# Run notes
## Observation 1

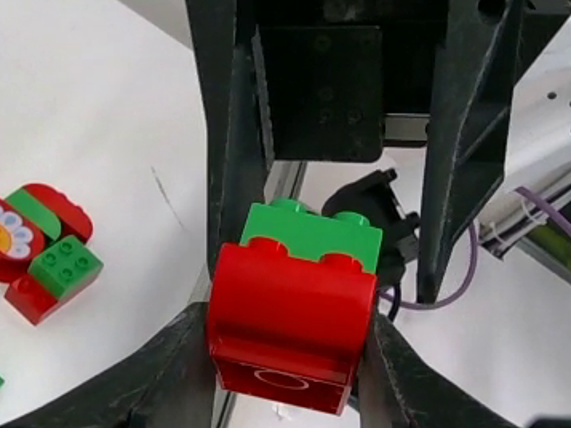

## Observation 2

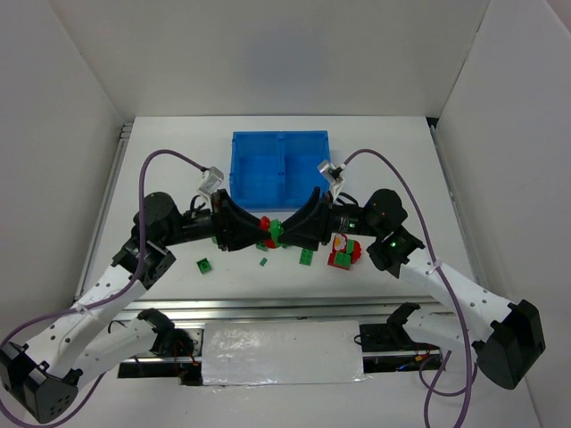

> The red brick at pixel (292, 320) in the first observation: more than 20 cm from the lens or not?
no
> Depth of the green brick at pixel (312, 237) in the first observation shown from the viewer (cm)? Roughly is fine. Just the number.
15
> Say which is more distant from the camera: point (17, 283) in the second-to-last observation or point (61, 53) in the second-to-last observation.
point (61, 53) in the second-to-last observation
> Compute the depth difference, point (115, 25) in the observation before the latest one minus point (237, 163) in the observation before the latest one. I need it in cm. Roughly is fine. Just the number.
54
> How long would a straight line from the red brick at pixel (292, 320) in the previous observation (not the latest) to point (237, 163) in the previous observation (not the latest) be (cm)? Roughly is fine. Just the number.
7
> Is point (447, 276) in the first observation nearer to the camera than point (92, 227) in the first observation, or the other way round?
point (92, 227) in the first observation
